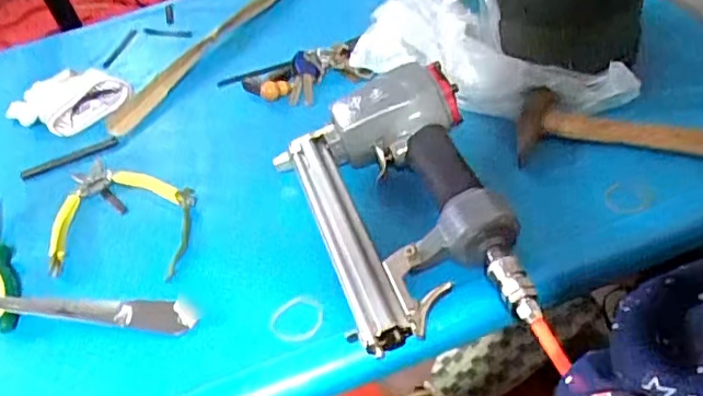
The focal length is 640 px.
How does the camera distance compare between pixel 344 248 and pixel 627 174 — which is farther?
pixel 627 174

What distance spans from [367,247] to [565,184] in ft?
0.59

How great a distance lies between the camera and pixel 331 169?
55.6cm

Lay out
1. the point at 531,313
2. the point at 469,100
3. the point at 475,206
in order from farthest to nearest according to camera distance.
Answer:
the point at 469,100, the point at 475,206, the point at 531,313

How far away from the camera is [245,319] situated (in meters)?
0.49

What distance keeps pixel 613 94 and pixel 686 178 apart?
0.10m

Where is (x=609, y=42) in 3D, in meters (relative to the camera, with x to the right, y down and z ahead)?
(0.241, -0.146, 0.600)

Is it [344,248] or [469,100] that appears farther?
[469,100]

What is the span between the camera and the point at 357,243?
47.8 centimetres

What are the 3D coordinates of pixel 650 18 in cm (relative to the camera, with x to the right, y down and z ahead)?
(27.6, -16.6, 59.1)

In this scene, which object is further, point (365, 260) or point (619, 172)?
point (619, 172)

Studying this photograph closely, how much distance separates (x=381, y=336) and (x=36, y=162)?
1.404 ft

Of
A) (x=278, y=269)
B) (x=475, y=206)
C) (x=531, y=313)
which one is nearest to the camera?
(x=531, y=313)

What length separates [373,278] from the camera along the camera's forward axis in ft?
1.48

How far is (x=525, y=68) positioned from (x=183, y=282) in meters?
0.37

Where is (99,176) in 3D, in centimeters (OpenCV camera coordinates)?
(-24.5, -2.1, 62.3)

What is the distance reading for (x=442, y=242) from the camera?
1.537ft

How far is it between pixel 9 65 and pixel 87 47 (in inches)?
3.67

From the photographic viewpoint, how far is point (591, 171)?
1.764ft

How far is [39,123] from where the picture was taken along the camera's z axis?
0.69 meters

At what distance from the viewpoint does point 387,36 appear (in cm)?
65.5

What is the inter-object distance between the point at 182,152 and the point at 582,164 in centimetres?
37.6

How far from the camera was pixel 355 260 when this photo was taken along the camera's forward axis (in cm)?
46.1
